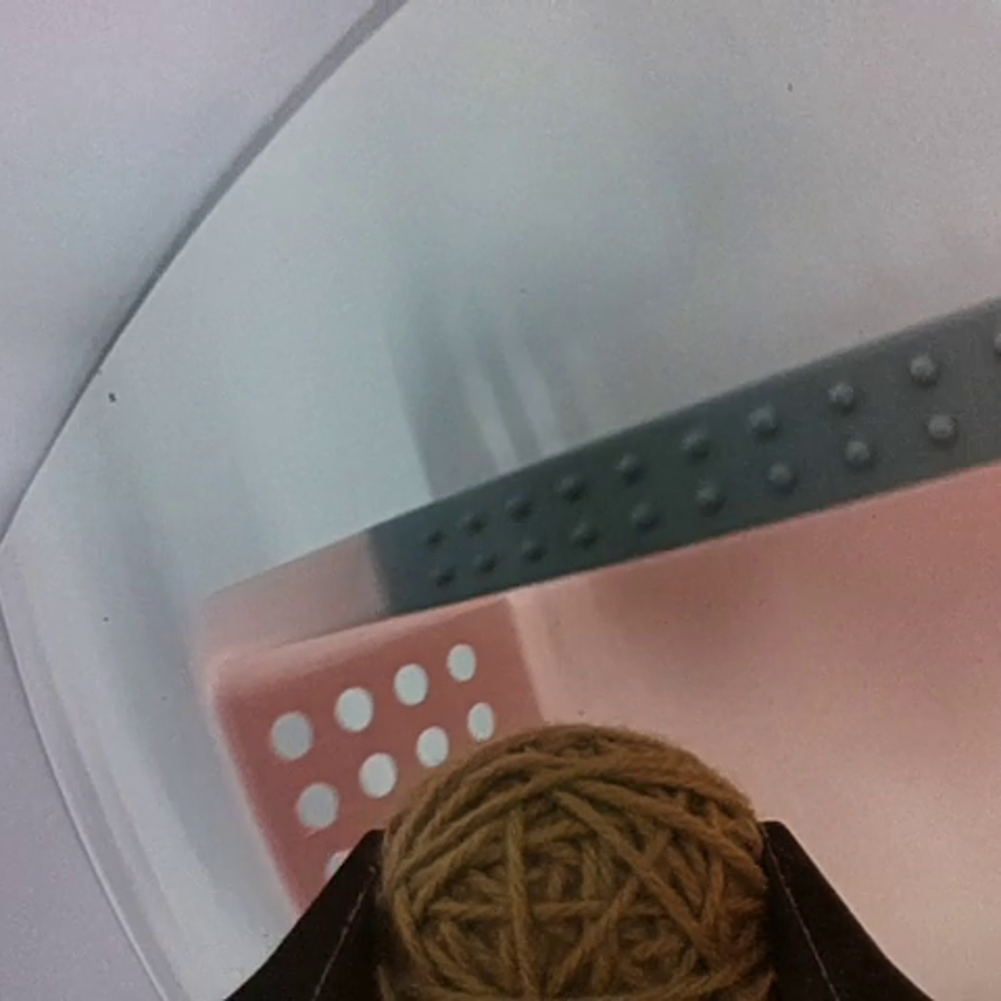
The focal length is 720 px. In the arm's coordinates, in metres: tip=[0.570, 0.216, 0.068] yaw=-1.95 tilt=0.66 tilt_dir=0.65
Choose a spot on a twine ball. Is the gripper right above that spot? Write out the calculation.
Twine ball: at (578, 853)
Going straight down, the gripper lands at: (743, 705)
Offset right in the picture ≈ 0.012 m (measured parallel to the ground, though from here the point appears left of the landing spot)
Offset up in the picture ≈ 0.017 m (measured parallel to the ground, though from here the point appears below the landing spot)
Picture right, in the arm's axes = (cos(yaw), sin(yaw)) = (cos(-1.95), sin(-1.95)) = (-0.370, -0.929)
Picture up, in the arm's axes = (-sin(yaw), cos(yaw)) = (0.929, -0.370)
Move = offset right * picture right + offset up * picture up = 0.012 * (-0.370, -0.929) + 0.017 * (0.929, -0.370) = (0.011, -0.017) m
Target = tip + move = (0.570, 0.216) + (0.011, -0.017) = (0.581, 0.199) m
Length of the move = sqrt(0.011^2 + (-0.017)^2) = 0.02025 m
Lined up (within 0.02 m)? 0.02025 >= 0.02, so no
